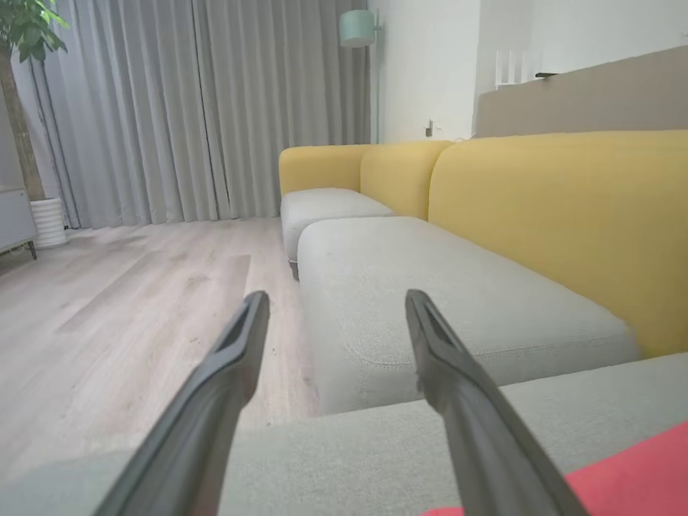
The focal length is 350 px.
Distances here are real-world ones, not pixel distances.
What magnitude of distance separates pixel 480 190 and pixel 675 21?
784 mm

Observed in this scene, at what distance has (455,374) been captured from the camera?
0.287ft

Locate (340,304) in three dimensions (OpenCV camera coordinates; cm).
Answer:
(-0.9, 9.9, 73.3)

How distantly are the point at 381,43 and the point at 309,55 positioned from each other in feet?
2.187

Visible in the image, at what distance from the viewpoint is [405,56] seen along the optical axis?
8.340 feet

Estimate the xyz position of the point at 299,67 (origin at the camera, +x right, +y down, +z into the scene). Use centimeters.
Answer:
(-41.1, -174.2, 324.7)

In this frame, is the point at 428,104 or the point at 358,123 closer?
the point at 428,104

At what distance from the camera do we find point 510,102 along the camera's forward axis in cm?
150.2

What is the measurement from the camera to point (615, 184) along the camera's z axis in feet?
2.385

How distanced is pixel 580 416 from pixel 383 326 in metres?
0.315

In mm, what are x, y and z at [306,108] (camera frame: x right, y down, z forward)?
(-357, -1412, 3354)

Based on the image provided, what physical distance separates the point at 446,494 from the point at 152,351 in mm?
1173

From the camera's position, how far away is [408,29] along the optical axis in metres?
2.439

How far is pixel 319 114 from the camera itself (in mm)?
3388

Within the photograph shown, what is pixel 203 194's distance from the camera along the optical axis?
3.357 m

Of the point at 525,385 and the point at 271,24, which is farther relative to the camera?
the point at 271,24

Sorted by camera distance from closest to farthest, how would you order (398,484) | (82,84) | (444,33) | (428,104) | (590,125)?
(398,484)
(590,125)
(444,33)
(428,104)
(82,84)

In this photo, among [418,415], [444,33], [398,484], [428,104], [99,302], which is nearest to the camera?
[398,484]

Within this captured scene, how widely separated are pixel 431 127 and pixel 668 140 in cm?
165.5

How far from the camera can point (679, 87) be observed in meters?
0.864

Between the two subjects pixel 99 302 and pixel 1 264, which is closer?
pixel 99 302

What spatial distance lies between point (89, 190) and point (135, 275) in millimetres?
1830

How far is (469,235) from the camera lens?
4.184ft
